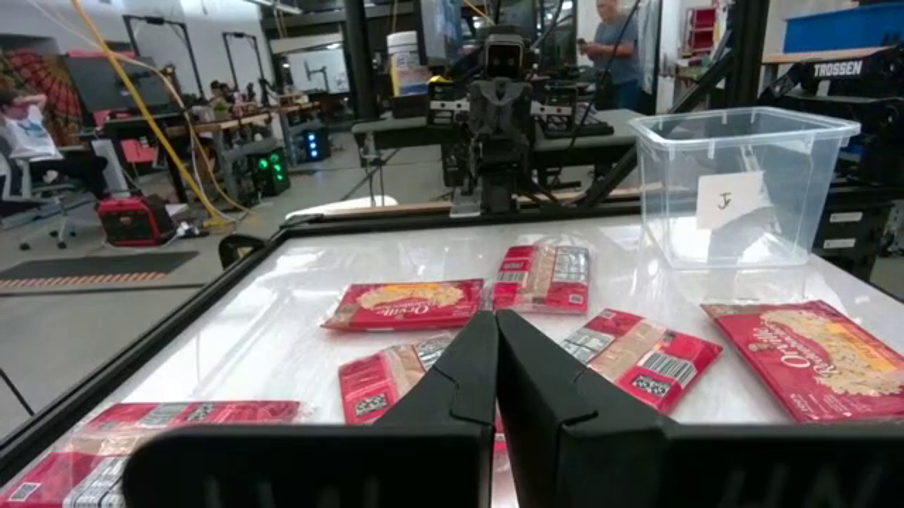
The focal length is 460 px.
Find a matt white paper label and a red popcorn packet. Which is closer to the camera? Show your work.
Matt white paper label: at (732, 195), depth ~ 47.4 cm
Red popcorn packet: at (651, 359), depth ~ 35.4 cm
Compare the depths: 35.4 < 47.4
Closer: red popcorn packet
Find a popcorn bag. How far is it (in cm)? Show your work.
Location: (418, 305)
Endpoints: (334, 309), (480, 303)
Apparent size = sqrt((480 - 334)**2 + (309 - 303)**2) = 146 px
Physical size ~ 15.5 cm
Depth = focal length * physical size / apparent size = 460 * 15.5 / 146 = 48.8 cm
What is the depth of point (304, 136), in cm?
477.5
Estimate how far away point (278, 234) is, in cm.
75.9
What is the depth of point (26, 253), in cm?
389.2
